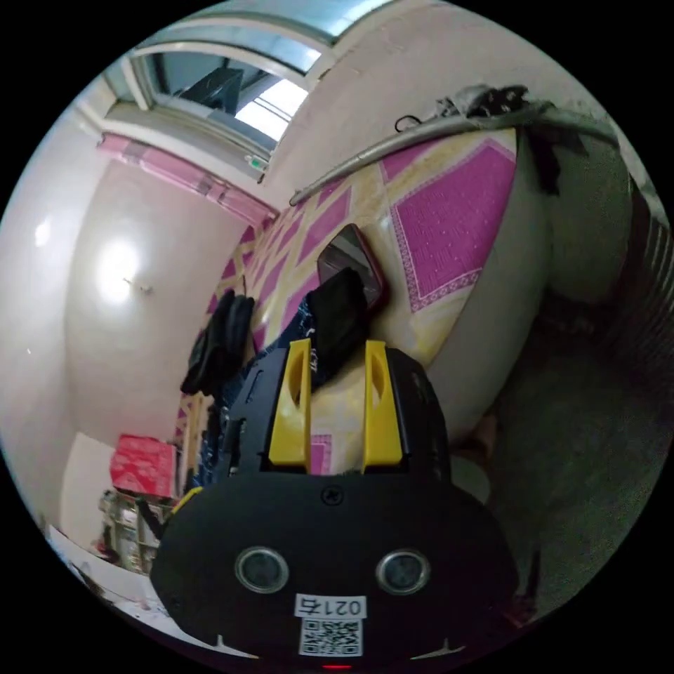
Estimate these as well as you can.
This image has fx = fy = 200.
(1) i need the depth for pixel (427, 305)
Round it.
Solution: Looks like 14 centimetres.
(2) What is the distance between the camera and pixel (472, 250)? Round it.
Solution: About 12 centimetres.
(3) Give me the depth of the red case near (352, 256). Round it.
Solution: That's 22 centimetres.
